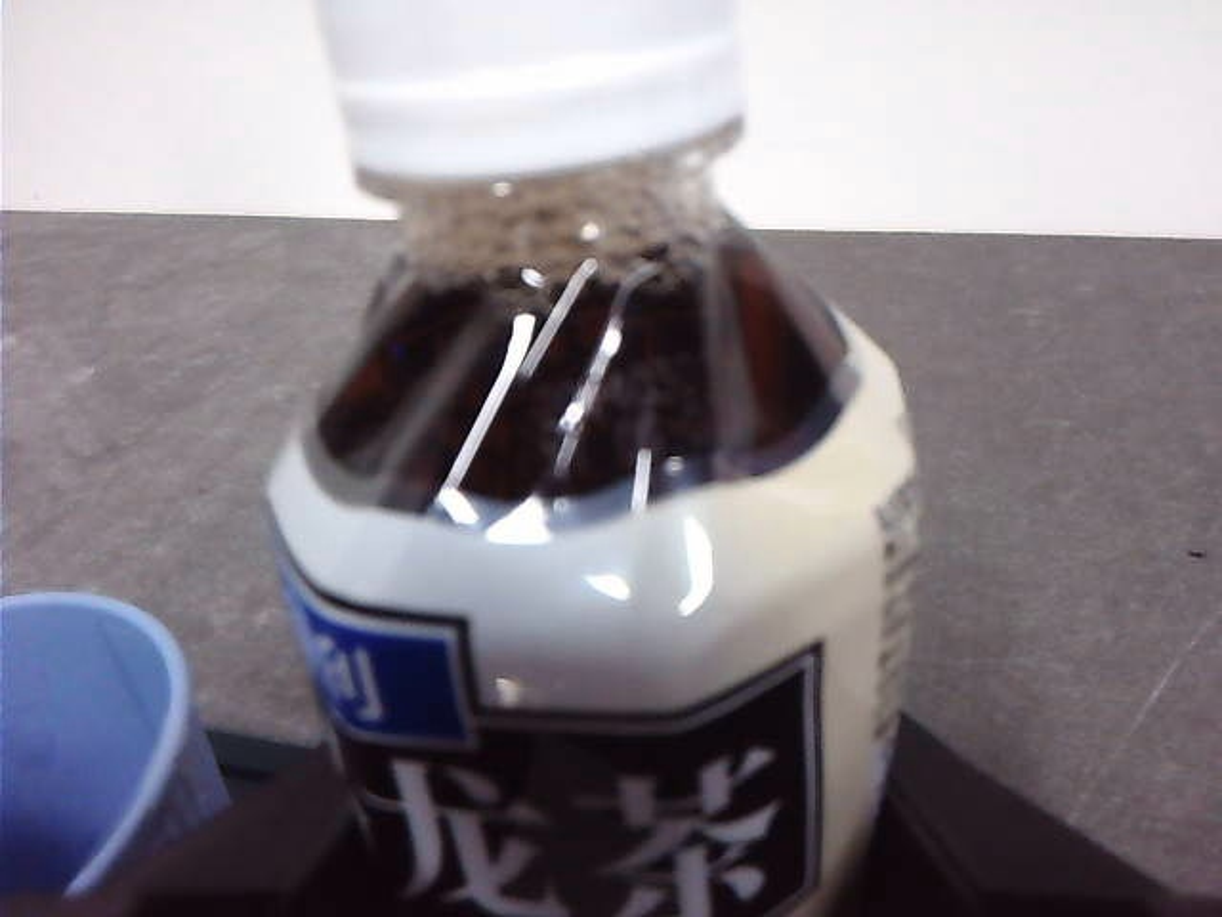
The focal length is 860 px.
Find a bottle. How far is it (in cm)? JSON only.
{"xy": [596, 497], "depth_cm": 6.3}
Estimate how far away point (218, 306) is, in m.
0.515
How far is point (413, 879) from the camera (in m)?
0.072
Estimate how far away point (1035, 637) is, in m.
0.279
